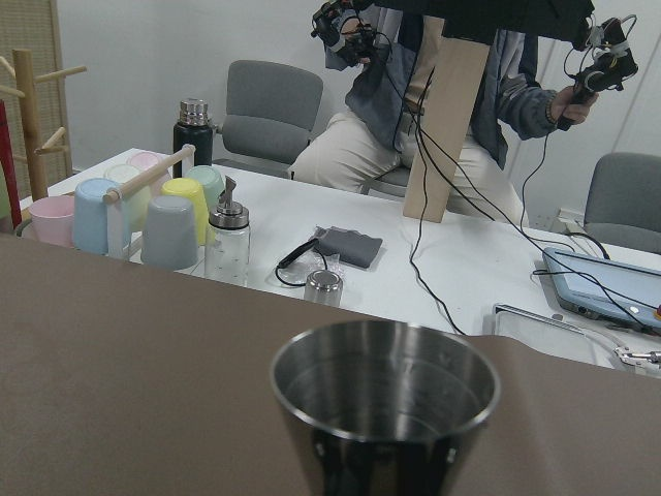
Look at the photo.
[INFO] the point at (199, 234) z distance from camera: 66 cm.
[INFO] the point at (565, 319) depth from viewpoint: 83 cm.
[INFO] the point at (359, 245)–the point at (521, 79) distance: 85 cm.
